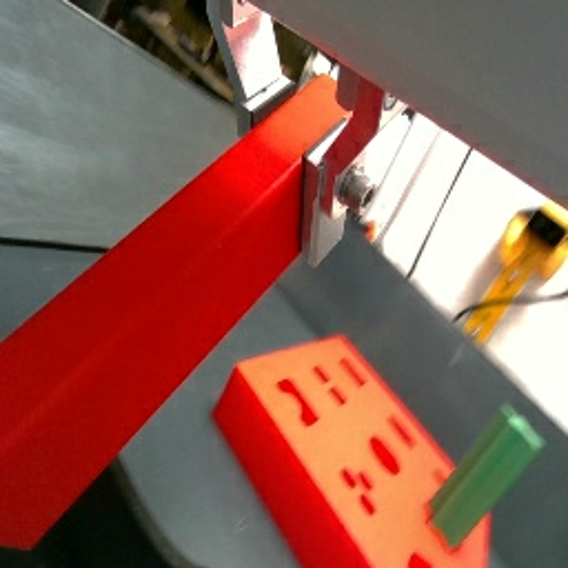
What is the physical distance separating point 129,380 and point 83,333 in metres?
0.02

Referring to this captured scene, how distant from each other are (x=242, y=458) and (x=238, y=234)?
222 mm

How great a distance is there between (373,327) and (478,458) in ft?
0.83

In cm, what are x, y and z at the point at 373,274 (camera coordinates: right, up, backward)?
(15.2, 1.2, -54.6)

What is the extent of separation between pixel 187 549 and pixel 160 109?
16.18 inches

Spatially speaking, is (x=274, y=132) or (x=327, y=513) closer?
(x=274, y=132)

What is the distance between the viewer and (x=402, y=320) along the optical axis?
1.703 feet

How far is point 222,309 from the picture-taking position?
4.79 inches

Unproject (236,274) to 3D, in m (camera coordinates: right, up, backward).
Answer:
(-0.014, 0.003, -0.119)

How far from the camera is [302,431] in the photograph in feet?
0.95

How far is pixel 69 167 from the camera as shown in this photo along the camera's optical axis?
1.175 feet

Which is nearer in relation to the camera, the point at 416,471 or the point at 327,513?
the point at 327,513

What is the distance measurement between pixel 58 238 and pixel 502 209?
617 mm

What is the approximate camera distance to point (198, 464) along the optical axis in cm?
27.4

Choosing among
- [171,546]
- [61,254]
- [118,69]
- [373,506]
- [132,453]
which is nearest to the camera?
[171,546]

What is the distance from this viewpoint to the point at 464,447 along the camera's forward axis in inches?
18.25

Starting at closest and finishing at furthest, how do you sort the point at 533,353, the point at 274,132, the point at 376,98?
the point at 376,98
the point at 274,132
the point at 533,353

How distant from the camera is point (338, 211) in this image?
12.7cm

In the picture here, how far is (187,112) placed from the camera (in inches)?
20.45

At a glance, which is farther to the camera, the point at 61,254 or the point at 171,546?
the point at 61,254

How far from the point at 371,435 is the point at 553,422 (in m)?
0.26

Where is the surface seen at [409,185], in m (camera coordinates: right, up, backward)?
(0.232, 0.130, -0.607)

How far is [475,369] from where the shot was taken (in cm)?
47.2
